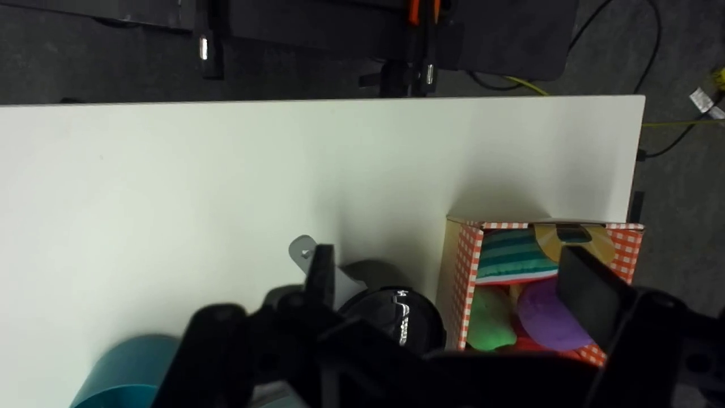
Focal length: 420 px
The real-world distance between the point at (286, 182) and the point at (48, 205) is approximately 19.9 cm.
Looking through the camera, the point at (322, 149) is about 40.2 cm away.
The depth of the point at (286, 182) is 40.1 cm.
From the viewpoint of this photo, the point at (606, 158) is 49.7 cm away.
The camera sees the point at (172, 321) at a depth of 40.7 cm.
